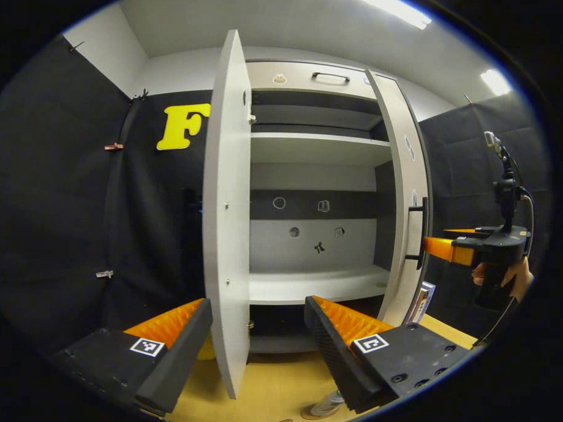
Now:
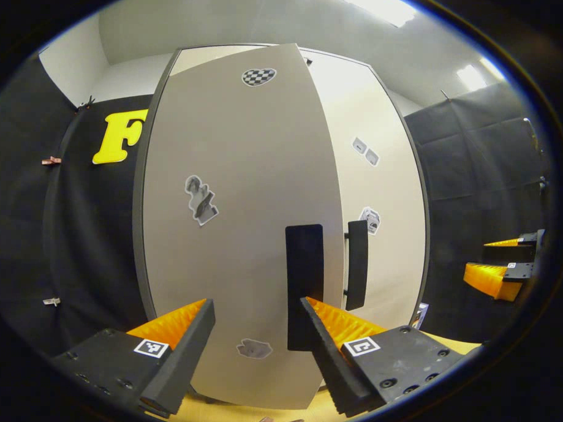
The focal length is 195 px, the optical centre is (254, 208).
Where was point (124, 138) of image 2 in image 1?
[185, 129]
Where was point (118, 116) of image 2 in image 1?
[177, 109]
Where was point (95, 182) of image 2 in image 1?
[159, 166]
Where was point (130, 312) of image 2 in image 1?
[184, 283]
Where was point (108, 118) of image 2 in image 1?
[167, 110]
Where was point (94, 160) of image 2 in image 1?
[158, 146]
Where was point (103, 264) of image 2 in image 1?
[163, 240]
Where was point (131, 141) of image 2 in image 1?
[192, 131]
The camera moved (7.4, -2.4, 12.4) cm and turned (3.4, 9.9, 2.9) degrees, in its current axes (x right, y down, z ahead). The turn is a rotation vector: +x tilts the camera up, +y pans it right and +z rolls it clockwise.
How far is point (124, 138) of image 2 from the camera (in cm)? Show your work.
In image 1: (185, 129)
Lens distortion: too large to triangulate
Depth ≈ 66.1 cm
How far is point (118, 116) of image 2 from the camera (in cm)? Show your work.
In image 1: (177, 109)
Lens distortion: too large to triangulate
Depth ≈ 66.1 cm
